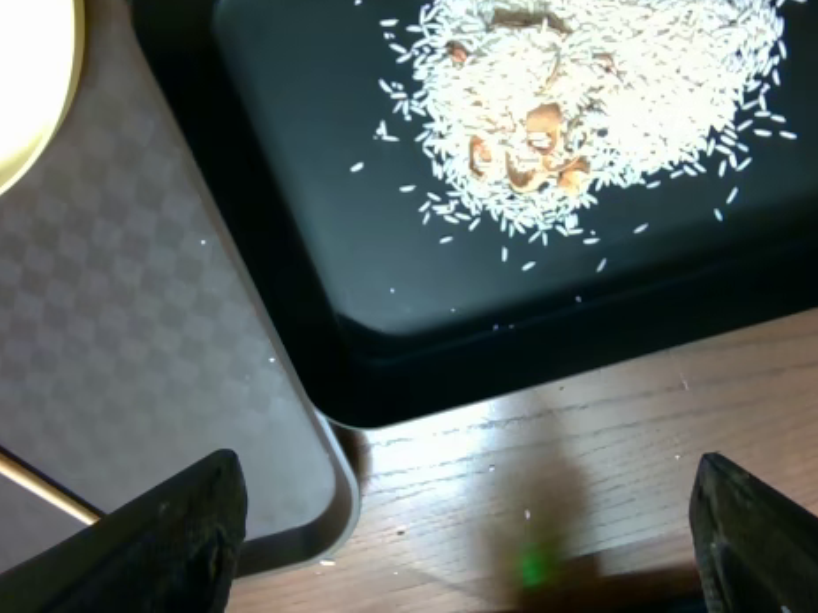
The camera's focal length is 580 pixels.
The TCP reaches the rice at pixel (636, 53) after a tool-frame translation of 6.6 cm to the right, 6.4 cm up and 16.5 cm forward.
